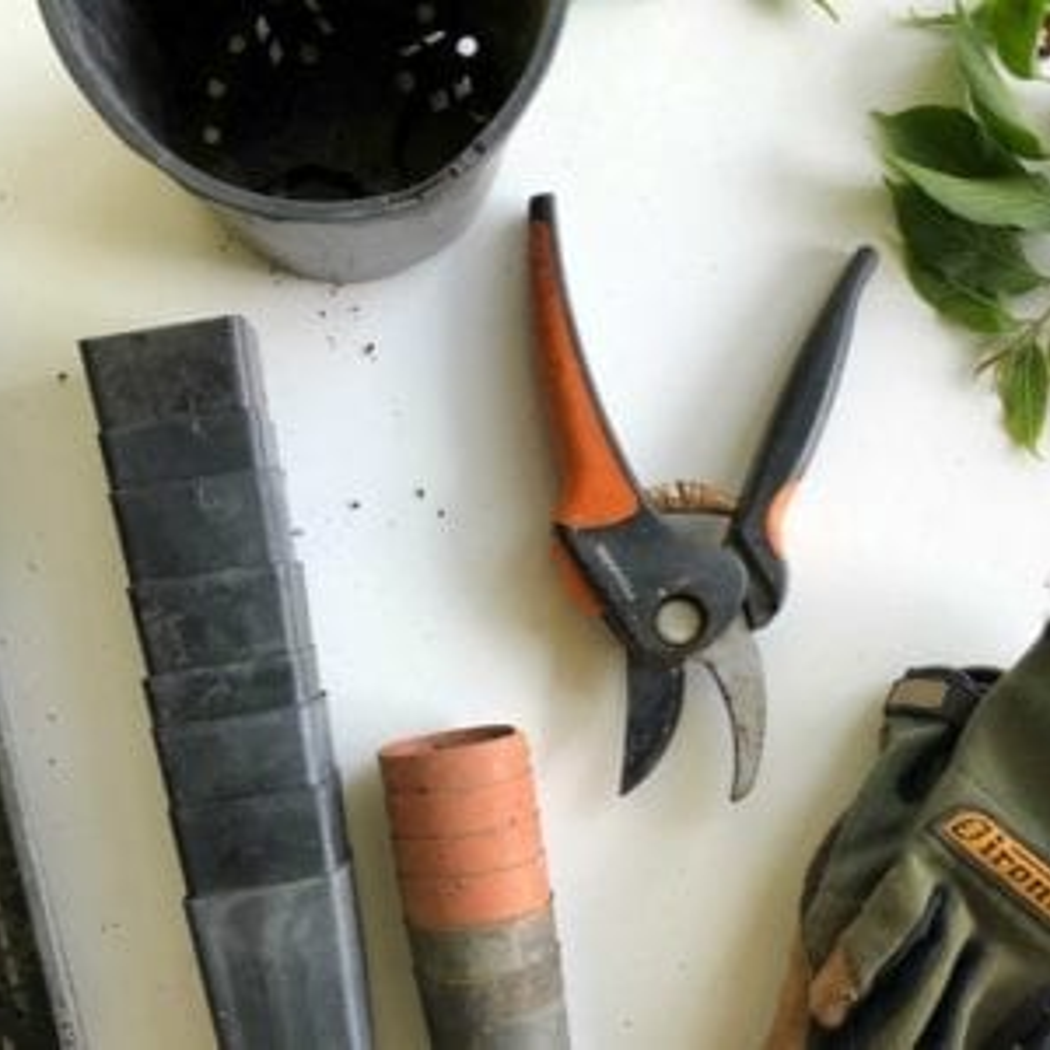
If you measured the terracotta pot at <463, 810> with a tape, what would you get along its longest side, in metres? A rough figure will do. 0.05m
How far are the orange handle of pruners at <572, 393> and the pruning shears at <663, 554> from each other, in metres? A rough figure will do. 0.06m
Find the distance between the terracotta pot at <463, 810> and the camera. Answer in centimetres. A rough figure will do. 77cm
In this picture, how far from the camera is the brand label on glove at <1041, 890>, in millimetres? 775mm
